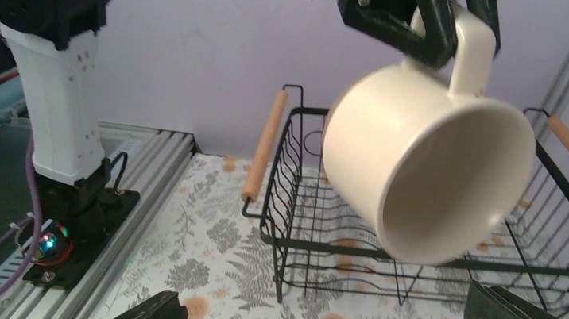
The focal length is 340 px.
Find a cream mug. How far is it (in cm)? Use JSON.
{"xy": [393, 140], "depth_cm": 14.4}
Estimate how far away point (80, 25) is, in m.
0.33
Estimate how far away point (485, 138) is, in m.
0.19
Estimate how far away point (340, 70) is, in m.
0.65
